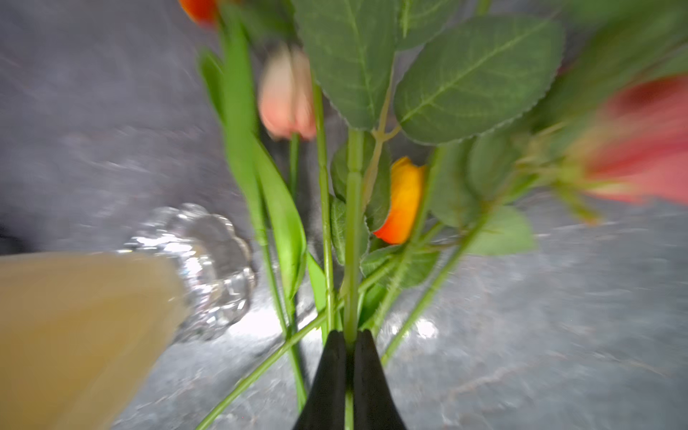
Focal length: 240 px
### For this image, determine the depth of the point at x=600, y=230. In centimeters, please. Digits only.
14.4

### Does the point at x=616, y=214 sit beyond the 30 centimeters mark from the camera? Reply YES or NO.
NO.

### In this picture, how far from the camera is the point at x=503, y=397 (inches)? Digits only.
6.4

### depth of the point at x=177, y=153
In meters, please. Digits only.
0.166

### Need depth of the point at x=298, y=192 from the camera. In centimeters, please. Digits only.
15.9

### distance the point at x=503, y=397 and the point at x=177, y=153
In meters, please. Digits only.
0.272

